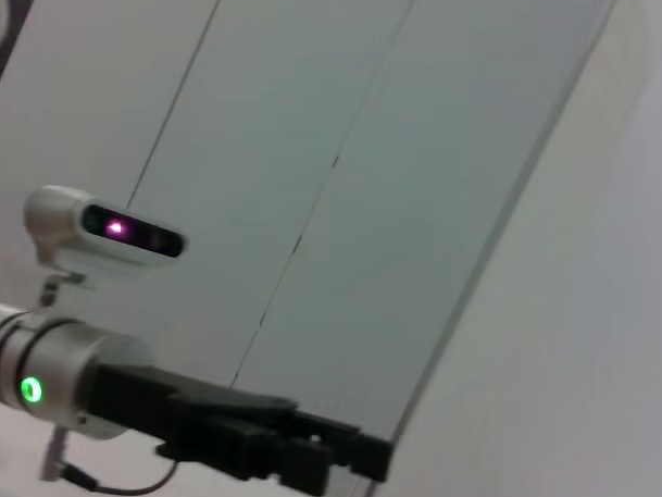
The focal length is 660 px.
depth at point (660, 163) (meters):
0.73
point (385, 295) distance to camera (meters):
1.25
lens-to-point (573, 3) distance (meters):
1.17
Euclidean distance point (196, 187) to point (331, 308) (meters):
0.35
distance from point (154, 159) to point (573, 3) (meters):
0.82
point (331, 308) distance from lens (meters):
1.27
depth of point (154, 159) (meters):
1.29
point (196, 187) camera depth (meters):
1.28
